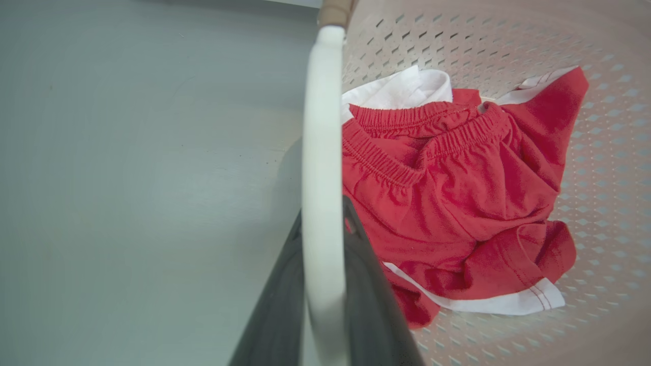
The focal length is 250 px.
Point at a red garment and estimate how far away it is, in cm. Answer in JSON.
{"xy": [453, 169], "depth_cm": 18.9}
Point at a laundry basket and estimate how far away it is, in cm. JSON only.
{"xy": [496, 42], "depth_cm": 17.0}
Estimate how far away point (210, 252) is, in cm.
22.0
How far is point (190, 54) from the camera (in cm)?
21.9
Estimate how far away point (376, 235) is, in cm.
19.4
